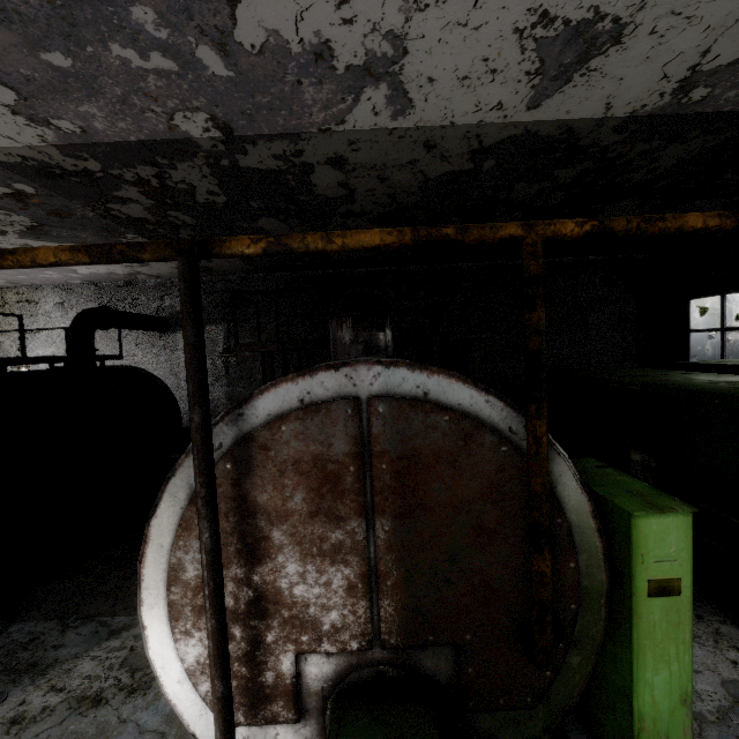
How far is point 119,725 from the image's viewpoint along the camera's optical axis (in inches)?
153

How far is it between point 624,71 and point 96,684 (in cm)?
957

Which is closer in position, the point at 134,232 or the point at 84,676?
the point at 84,676

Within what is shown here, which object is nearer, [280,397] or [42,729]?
[280,397]

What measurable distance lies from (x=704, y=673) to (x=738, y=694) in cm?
28

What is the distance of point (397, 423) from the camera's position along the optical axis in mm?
2730

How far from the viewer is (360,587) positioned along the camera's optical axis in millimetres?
2799

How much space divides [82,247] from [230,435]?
4.99 feet

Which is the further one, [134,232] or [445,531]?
[134,232]

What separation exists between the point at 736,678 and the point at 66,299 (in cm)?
1958

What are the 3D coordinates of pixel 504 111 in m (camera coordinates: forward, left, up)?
(4.97, -1.81, 3.47)

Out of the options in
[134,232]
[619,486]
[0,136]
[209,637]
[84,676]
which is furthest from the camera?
[134,232]

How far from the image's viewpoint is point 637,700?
9.61ft

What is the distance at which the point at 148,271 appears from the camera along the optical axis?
1291 cm

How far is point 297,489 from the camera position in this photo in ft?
9.03

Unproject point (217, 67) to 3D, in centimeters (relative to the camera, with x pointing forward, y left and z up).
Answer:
(396, 163, 323)

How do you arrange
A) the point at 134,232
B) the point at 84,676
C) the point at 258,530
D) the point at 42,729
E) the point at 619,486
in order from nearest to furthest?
the point at 258,530 → the point at 619,486 → the point at 42,729 → the point at 84,676 → the point at 134,232

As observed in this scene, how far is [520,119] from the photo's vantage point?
17.0 feet

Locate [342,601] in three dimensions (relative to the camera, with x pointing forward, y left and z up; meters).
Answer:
(2.80, 0.21, -1.76)

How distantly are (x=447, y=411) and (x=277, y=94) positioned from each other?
4.30 m

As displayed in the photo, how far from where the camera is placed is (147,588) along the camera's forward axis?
283cm

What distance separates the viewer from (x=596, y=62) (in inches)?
164

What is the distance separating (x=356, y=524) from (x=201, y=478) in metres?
1.17
